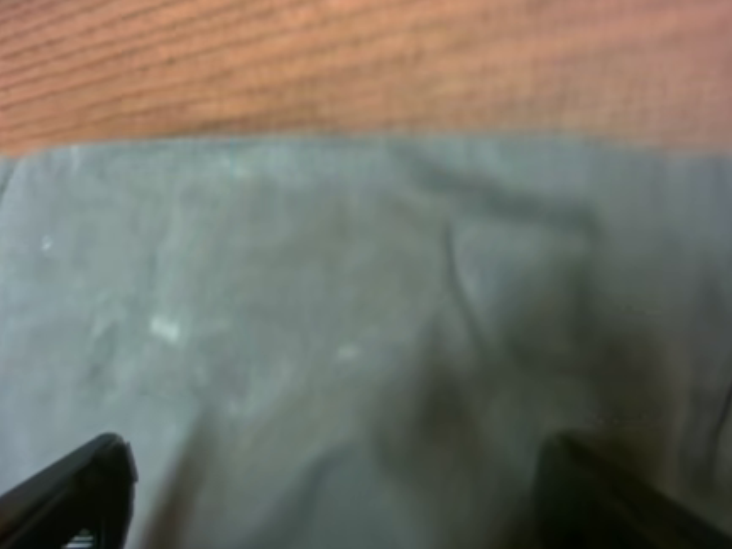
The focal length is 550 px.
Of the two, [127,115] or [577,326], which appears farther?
[127,115]

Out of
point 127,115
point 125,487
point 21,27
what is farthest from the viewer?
point 21,27

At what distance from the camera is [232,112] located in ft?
0.483

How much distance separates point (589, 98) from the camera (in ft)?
0.395

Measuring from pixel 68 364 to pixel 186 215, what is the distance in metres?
0.050

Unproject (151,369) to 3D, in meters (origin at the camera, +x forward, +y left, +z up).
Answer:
(0.133, 0.053, -0.023)

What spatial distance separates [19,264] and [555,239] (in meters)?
0.147

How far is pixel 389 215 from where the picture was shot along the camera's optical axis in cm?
12.6

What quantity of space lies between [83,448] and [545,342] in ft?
0.276

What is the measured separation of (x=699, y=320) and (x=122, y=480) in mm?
106

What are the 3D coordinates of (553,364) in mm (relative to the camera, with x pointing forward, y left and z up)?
(108, -36, -17)

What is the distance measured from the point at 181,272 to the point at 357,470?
66 millimetres

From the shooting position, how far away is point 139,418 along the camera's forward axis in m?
0.130

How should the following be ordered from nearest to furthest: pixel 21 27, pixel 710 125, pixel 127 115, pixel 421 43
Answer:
pixel 710 125
pixel 421 43
pixel 127 115
pixel 21 27

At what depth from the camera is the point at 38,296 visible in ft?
0.491

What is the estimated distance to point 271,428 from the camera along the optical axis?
0.396 feet

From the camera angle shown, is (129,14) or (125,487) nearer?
(125,487)

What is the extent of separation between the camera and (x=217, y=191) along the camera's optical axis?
0.465 ft

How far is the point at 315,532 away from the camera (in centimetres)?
11.2

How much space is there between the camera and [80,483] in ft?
0.244

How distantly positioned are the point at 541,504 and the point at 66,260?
13.4 cm

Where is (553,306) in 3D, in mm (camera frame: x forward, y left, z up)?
(111, -37, -6)
